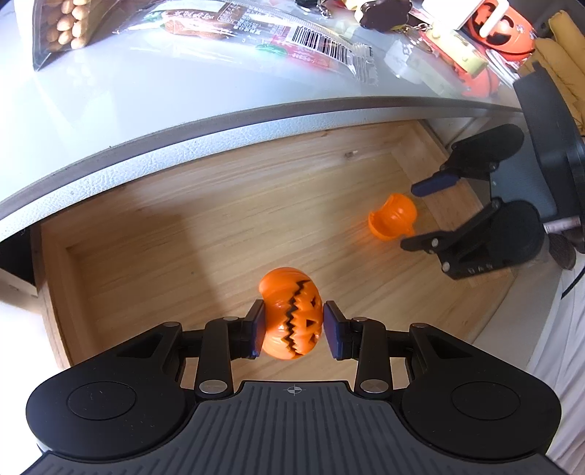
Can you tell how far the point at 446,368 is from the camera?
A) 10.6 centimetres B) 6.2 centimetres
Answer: B)
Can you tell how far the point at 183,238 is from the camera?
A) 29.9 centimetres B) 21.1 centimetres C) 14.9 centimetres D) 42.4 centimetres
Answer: B)
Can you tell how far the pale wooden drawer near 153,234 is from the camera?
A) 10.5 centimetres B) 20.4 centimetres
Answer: B)
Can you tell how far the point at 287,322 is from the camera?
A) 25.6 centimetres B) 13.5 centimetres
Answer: B)
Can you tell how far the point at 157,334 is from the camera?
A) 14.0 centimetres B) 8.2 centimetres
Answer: B)
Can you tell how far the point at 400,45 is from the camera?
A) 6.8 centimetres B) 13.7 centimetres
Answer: B)
